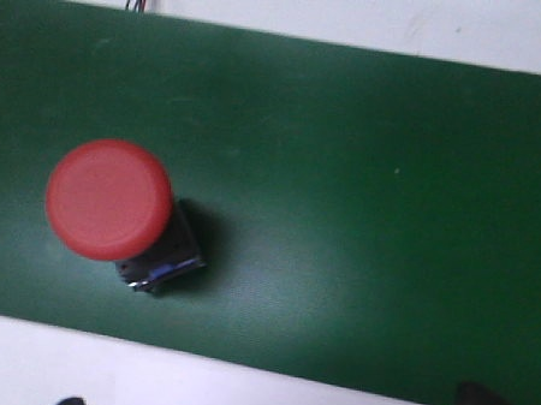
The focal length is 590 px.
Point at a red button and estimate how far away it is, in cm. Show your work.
Position in the image: (107, 197)
Edges: (46, 200), (172, 200)
Size in the image = 172 - 46 = 126 px
True size ≈ 3.9 cm
Depth = focal length · true size / size in the image = 590 · 3.9 / 126 = 18.3 cm
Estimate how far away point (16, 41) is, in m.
0.27
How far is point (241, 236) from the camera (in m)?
0.25
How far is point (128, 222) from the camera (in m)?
0.18
